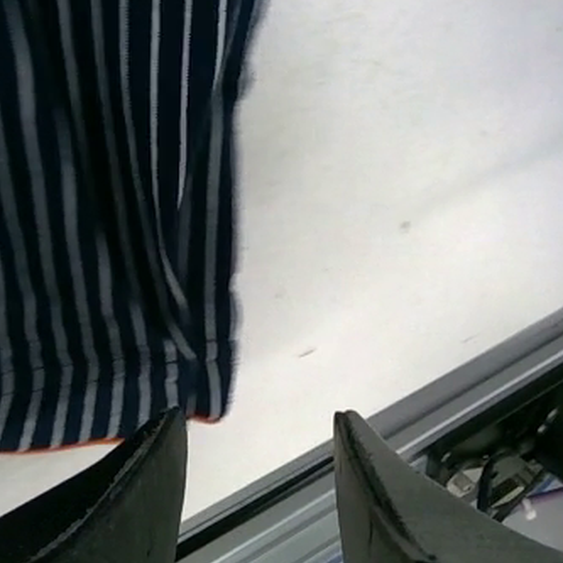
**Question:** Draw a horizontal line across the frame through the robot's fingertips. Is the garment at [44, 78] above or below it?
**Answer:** Above.

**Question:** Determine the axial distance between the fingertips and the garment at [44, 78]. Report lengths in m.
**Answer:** 0.050

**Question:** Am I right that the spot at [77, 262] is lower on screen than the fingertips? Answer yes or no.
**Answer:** No.

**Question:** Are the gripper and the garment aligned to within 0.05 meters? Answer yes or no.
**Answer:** No.

